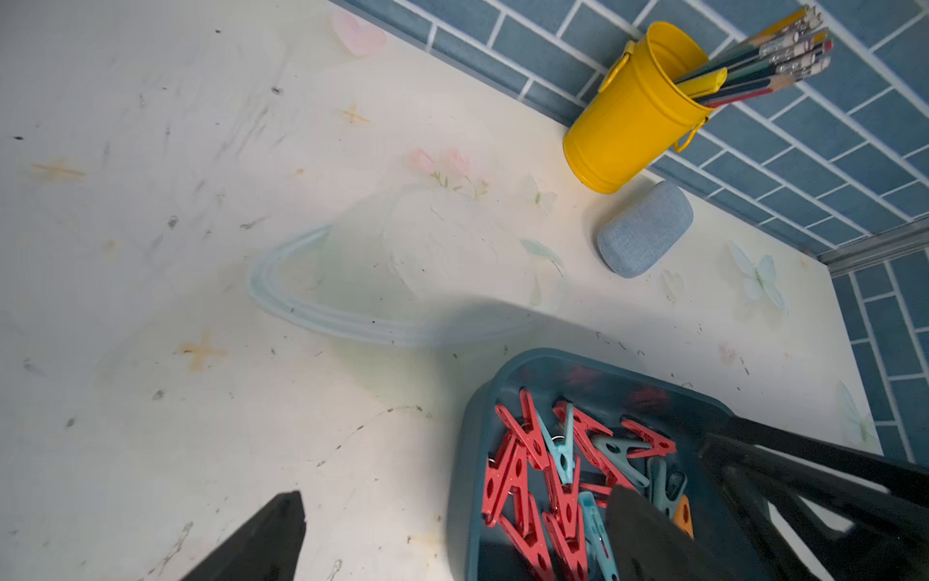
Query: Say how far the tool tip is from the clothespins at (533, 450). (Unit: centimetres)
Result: The clothespins at (533, 450) is 17.4 cm away.
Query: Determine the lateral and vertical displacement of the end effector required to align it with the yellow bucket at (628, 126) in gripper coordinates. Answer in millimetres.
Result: It's 167 mm to the right and 93 mm up in the gripper's frame.
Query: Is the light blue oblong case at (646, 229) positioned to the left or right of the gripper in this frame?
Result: Should be right.
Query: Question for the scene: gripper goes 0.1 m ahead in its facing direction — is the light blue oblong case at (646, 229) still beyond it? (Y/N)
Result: Y
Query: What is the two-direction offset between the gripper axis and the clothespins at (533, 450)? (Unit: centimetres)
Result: To center the clothespins at (533, 450) on the tool axis, the gripper moves 6.1 cm to the right and 11.5 cm down.
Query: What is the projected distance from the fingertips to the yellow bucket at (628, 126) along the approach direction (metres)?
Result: 0.291 m in the pointing direction.
